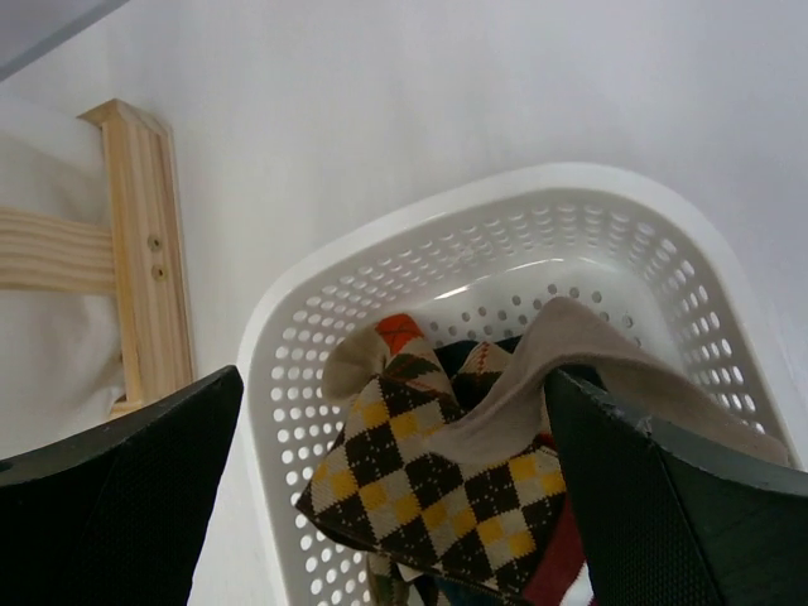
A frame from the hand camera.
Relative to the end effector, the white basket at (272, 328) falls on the left.
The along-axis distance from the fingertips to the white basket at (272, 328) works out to 80 millimeters.
